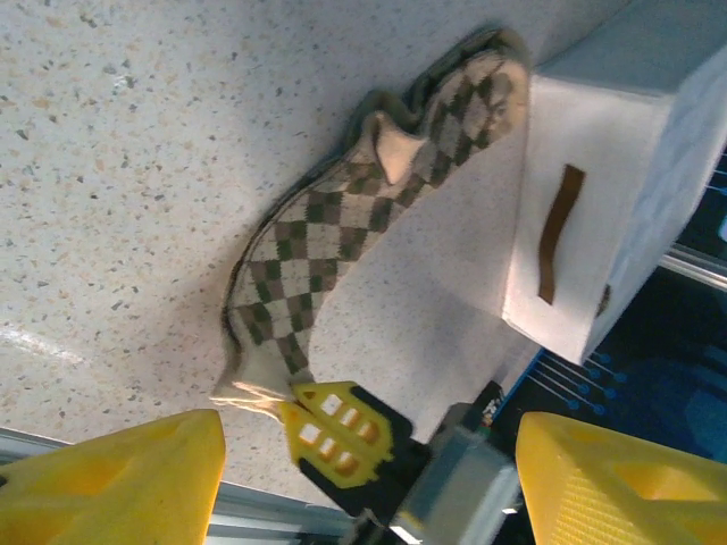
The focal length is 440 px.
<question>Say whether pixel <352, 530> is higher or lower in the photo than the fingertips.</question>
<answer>Pixel <352, 530> is lower in the photo.</answer>
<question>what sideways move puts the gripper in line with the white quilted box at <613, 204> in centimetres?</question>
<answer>It comes to 20.2 centimeters to the right.</answer>
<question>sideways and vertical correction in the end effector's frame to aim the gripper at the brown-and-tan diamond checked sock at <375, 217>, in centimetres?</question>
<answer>Move 0.3 centimeters to the right and 2.7 centimeters down.</answer>
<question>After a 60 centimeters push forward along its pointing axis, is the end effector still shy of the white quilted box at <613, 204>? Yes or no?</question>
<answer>No</answer>
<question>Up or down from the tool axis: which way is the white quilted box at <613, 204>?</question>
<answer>For pointing at the white quilted box at <613, 204>, the required vertical shift in the gripper's frame is down.</answer>
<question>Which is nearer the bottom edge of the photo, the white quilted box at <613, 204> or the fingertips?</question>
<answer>The fingertips are nearer the bottom of the photo than the white quilted box at <613, 204>.</answer>
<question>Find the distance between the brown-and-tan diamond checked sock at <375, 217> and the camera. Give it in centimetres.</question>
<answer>I'd say 28.8 centimeters.</answer>
